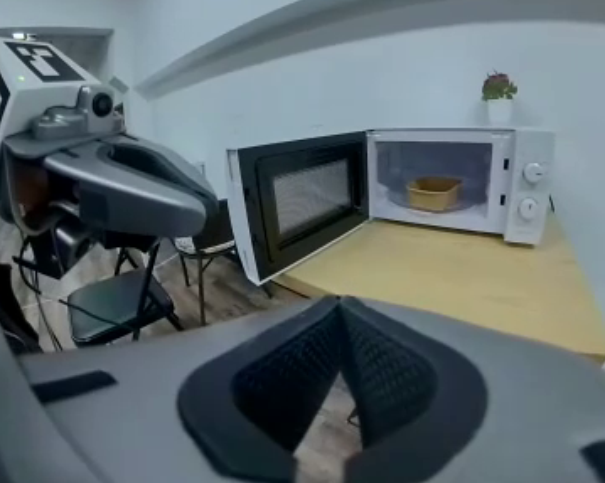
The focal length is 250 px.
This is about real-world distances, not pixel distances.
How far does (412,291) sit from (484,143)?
0.360 meters

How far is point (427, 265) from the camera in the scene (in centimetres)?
47.6

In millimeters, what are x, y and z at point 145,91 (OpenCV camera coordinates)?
(-1690, -1438, 2160)

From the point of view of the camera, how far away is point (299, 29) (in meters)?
0.890

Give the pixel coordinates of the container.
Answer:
[435,192]

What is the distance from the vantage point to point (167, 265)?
202.1 centimetres

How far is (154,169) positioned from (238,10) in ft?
4.202

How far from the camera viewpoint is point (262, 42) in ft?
3.449

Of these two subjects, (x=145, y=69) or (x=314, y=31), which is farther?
(x=145, y=69)

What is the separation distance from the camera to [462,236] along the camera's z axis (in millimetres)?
544

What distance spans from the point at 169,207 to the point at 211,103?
1.726 meters

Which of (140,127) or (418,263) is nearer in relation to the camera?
(418,263)

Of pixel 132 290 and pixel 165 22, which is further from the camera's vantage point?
pixel 165 22

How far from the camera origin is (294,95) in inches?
41.55

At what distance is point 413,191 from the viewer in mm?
590

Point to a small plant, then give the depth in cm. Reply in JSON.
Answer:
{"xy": [499, 91], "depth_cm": 48.0}

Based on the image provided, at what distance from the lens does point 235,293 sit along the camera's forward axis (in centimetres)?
171.6

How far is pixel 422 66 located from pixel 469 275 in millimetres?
703

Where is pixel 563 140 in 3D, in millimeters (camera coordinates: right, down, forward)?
(776, -253, 484)
